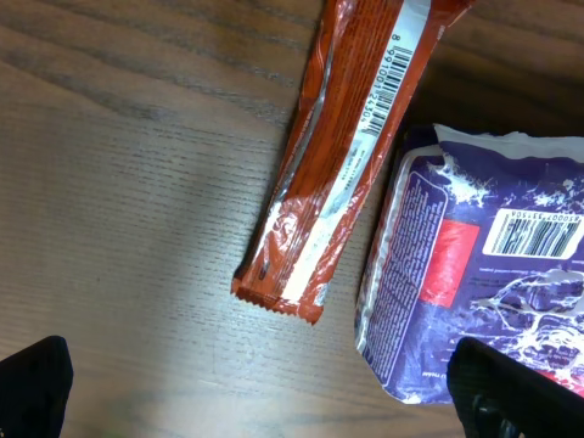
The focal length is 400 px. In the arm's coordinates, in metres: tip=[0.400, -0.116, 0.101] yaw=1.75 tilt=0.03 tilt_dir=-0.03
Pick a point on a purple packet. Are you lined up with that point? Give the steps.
Purple packet: at (505, 267)
Going straight down, the gripper lands at: (259, 179)
Gap right in the image ≈ 0.092 m
Gap up in the image ≈ -0.009 m
Image right, in the arm's axes = (cos(yaw), sin(yaw)) = (cos(1.75), sin(1.75)) = (-0.178, 0.984)
Image up, in the arm's axes = (-sin(yaw), cos(yaw)) = (-0.984, -0.178)
Move = gap right * image right + gap up * image up = 0.092 * (-0.178, 0.984) + (-0.009) * (-0.984, -0.178) = (-0.008, 0.092) m
Target = tip + move = (0.400, -0.116) + (-0.008, 0.092) = (0.392, -0.024) m
Distance to move = sqrt((-0.008)^2 + 0.092^2) = 0.092 m
Lined up (within 0.02 m)? 0.092 >= 0.02, so no
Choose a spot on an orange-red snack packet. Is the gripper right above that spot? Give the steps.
Orange-red snack packet: at (378, 35)
Going straight down, the gripper lands at: (259, 179)
Gap right in the image ≈ 0.041 m
Gap up in the image ≈ 0.067 m
Image right, in the arm's axes = (cos(yaw), sin(yaw)) = (cos(1.75), sin(1.75)) = (-0.178, 0.984)
Image up, in the arm's axes = (-sin(yaw), cos(yaw)) = (-0.984, -0.178)
Move = gap right * image right + gap up * image up = 0.041 * (-0.178, 0.984) + 0.067 * (-0.984, -0.178) = (-0.073, 0.028) m
Target = tip + move = (0.400, -0.116) + (-0.073, 0.028) = (0.327, -0.088) m
Distance to move = sqrt((-0.073)^2 + 0.028^2) = 0.078 m
Lined up (within 0.02 m)? 0.078 >= 0.02, so no
